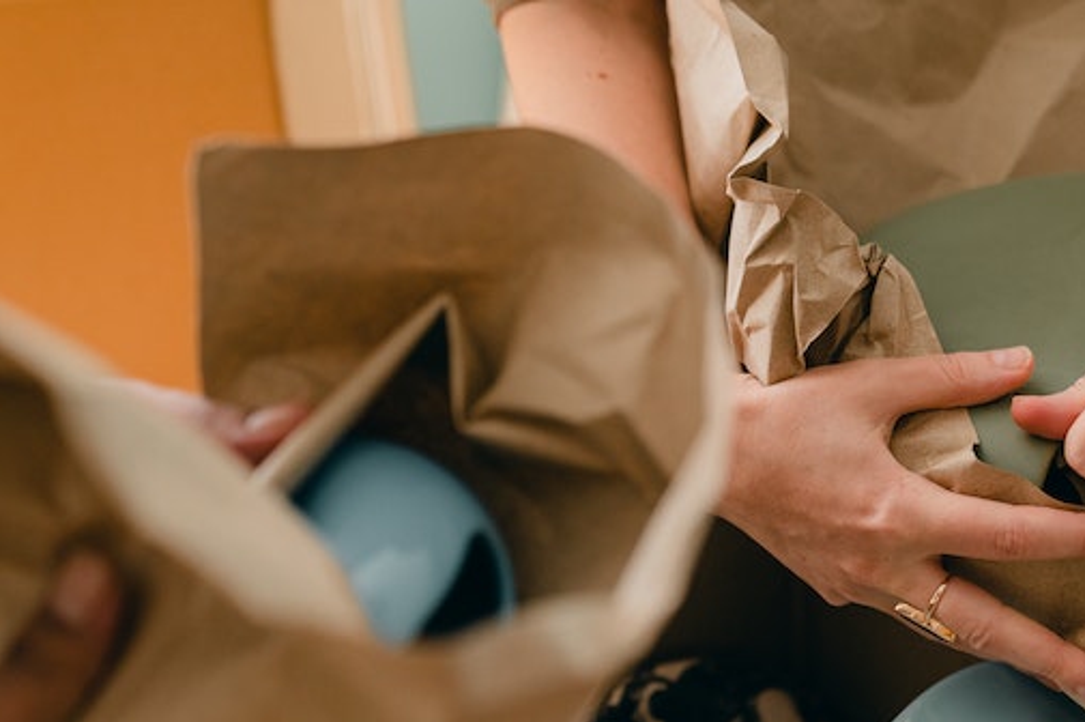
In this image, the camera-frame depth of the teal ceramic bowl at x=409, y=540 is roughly 62 centimeters.
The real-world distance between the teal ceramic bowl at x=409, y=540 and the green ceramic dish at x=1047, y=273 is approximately 36 centimeters.
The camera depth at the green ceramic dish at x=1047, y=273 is 90 centimeters.
